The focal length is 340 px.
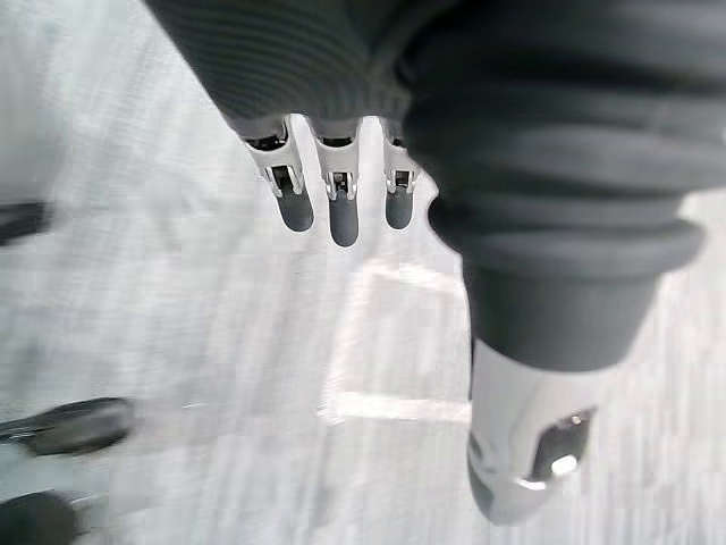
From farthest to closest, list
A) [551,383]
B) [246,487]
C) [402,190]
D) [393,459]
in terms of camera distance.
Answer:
[393,459] → [246,487] → [402,190] → [551,383]

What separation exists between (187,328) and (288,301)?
6.52 inches

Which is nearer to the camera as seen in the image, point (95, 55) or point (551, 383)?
point (551, 383)

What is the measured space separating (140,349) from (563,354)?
0.605m

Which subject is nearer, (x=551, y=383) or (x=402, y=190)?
(x=551, y=383)

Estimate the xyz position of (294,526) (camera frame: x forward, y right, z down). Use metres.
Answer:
(0.595, -0.135, 0.421)

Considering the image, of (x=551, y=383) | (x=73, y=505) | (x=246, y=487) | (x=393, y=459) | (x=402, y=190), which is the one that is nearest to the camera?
(x=551, y=383)

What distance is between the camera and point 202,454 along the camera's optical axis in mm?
541

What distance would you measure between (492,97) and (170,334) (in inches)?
23.78

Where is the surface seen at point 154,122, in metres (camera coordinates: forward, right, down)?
(0.548, -0.346, -0.254)

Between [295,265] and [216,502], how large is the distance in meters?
0.403

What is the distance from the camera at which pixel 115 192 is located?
0.519 metres

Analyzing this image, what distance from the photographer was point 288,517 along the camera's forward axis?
1.943 feet

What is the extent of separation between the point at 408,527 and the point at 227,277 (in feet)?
2.024

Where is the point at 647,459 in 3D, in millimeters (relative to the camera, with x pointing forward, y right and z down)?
(1186, 946, 611)

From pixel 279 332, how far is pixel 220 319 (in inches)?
3.92

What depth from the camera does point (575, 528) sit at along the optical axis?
96.9 centimetres

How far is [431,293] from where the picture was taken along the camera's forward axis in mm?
786

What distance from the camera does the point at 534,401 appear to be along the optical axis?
0.063 m

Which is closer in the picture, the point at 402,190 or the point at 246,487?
the point at 402,190

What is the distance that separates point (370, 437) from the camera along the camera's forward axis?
2.238 ft

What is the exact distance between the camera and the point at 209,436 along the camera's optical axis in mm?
547

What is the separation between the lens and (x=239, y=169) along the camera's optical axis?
1.982ft
